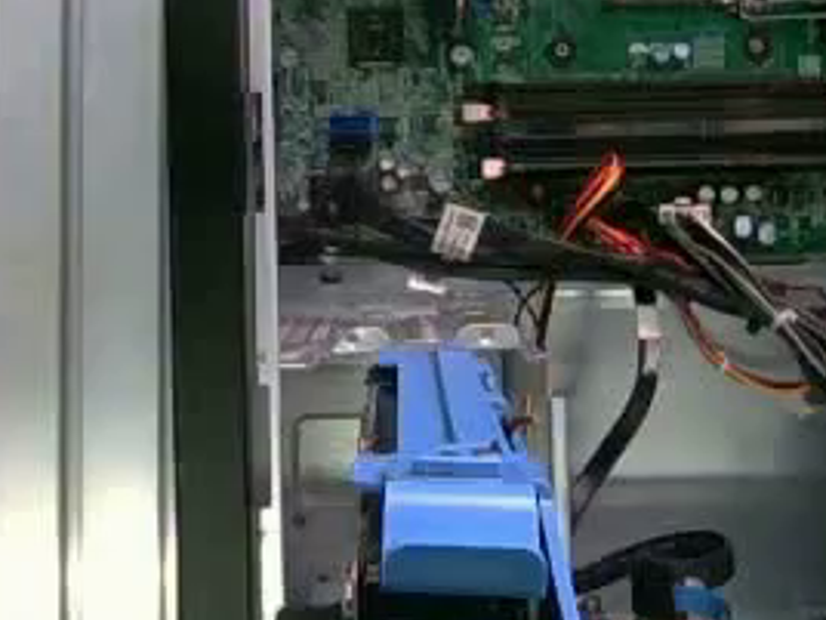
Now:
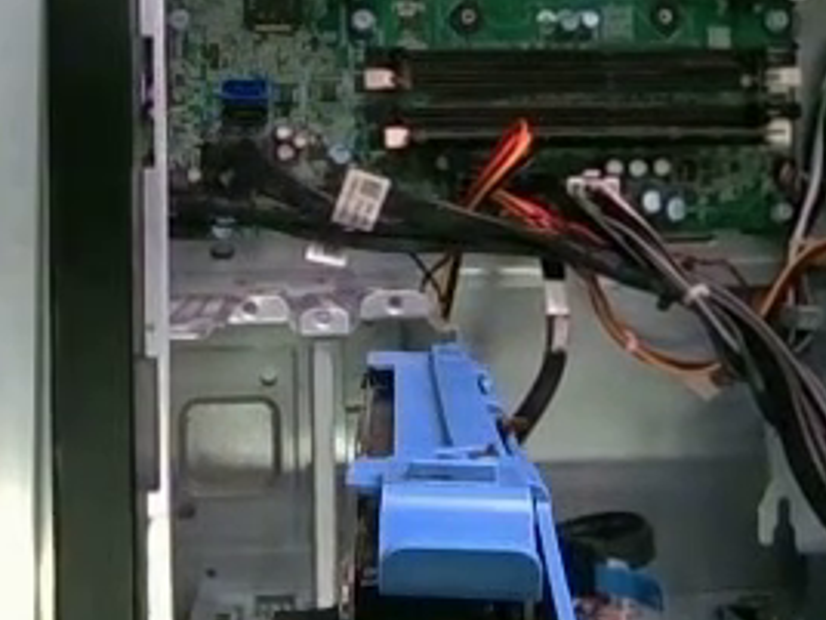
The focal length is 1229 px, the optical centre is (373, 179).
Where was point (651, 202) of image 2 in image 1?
[743, 227]
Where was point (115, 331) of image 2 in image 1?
[229, 355]
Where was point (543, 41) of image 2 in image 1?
[636, 72]
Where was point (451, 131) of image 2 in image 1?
[546, 161]
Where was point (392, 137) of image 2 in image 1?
[490, 167]
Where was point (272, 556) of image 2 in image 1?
hidden
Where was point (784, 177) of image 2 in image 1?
out of view
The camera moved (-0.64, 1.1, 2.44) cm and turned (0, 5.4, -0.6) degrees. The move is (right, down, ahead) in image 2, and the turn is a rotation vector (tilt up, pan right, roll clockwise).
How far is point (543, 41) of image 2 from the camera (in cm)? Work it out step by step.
In image 1: (636, 72)
Lens distortion: small
With the camera's turn undone = (636, 72) rotated by (0, -5.4, 0.6) degrees = (518, 76)
Disparity in y = 76 - 41 = 35 px
Pixels from centre = 76 - 179 = -103 px
Depth = (focal length · move down - pixels from centre · move ahead) / disparity = (1229 · 1.1 - (-103) · 2.44) / 35 = (1351.9 - (-251.32)) / 35 = 1603.22 / 35 = 45.8 cm
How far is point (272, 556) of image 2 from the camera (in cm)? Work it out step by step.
In image 1: hidden, so can't triangulate
Estimated depth ≈ 45.2 cm
